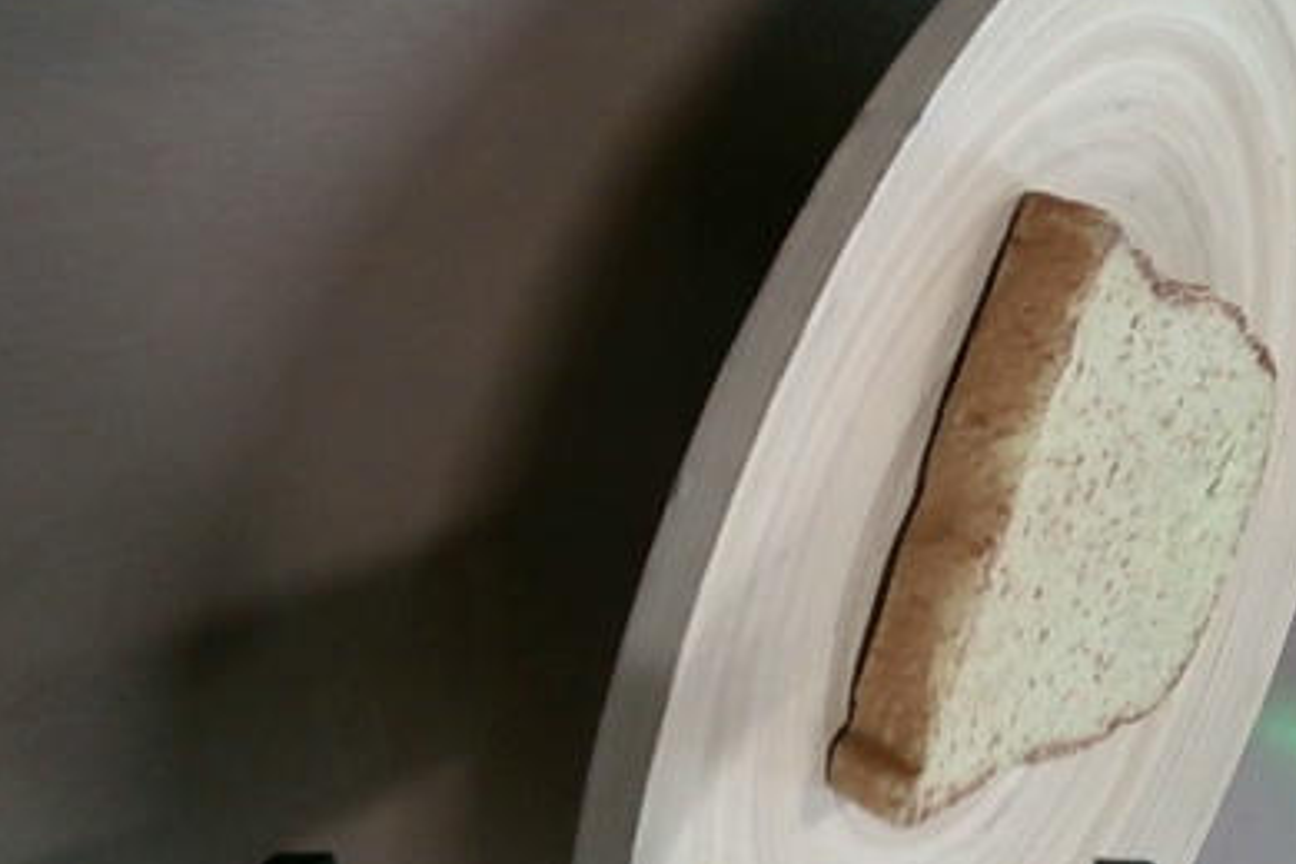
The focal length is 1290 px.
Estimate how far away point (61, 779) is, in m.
0.14
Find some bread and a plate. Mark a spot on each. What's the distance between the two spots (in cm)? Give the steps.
Bread: pixel (1065, 520), depth ≈ 25.9 cm
Plate: pixel (1118, 171), depth ≈ 25.9 cm
Offset across the image ≈ 7.1 cm
Depth offset = 25.9 - 25.9 = 0.0 cm
Distance = √(offset across the image² + depth offset²) = √(7.1² + 0.0²) = 7.1 cm
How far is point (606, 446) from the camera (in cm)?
19.5
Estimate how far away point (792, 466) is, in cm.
18.0
